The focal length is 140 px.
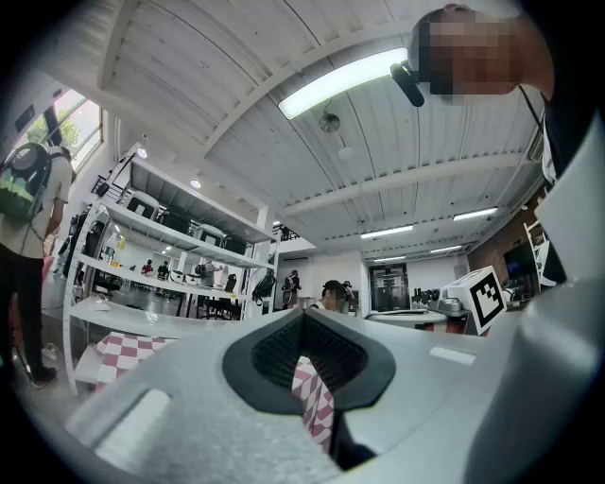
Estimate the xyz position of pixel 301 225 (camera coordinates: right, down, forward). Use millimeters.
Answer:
(-30, -430, 3866)

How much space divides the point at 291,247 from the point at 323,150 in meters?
4.234

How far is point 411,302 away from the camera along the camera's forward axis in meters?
5.539

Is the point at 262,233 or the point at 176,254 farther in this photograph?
the point at 176,254

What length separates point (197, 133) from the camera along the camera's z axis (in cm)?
153.4

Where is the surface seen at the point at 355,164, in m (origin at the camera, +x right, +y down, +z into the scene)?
(0.879, -1.266, 2.086)

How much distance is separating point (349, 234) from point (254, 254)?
3199 millimetres

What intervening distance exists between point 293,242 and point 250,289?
12.064ft

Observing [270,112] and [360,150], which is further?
[360,150]

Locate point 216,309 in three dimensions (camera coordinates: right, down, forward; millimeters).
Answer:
(-2076, 1655, 2938)

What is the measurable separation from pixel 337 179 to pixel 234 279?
10.699 feet

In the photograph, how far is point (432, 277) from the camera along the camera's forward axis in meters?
5.346

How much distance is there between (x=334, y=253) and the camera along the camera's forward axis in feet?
19.214

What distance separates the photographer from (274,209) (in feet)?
9.980

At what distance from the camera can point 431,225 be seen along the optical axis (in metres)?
3.323

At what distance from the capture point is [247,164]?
221.2 centimetres

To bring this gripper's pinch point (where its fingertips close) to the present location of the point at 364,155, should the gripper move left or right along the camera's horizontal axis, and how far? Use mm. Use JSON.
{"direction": "right", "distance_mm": 954}

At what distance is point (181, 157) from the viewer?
5.072 feet

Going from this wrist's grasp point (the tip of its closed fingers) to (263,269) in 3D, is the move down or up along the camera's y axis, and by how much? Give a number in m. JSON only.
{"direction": "down", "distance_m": 0.449}

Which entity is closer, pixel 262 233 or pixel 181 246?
pixel 181 246

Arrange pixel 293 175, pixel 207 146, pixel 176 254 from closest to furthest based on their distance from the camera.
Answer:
pixel 207 146 → pixel 293 175 → pixel 176 254

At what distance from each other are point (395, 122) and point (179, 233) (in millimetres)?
2772

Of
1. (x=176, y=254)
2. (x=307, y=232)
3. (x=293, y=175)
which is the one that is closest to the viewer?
(x=293, y=175)

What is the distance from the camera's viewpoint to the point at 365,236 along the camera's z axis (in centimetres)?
351.8

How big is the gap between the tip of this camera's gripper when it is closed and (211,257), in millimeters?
2165

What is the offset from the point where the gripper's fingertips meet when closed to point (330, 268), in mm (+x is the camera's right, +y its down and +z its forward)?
(1157, 1099, 5646)

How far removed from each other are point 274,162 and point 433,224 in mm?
4523
